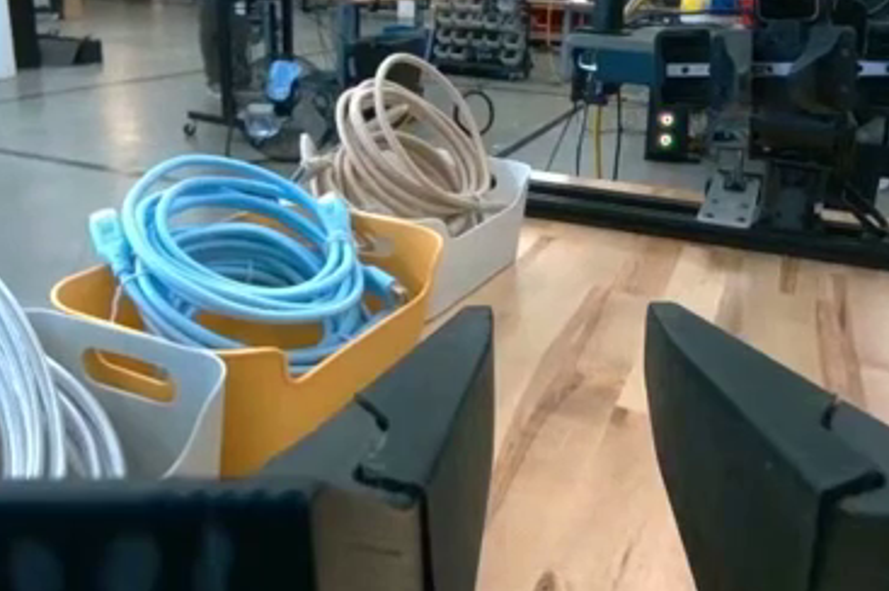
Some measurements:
the blue coil at 233,248 offset from the jaw tips along pointing direction ... 305 millimetres
the blue coil at 233,248 L-R distance from jaws ... left by 159 millimetres
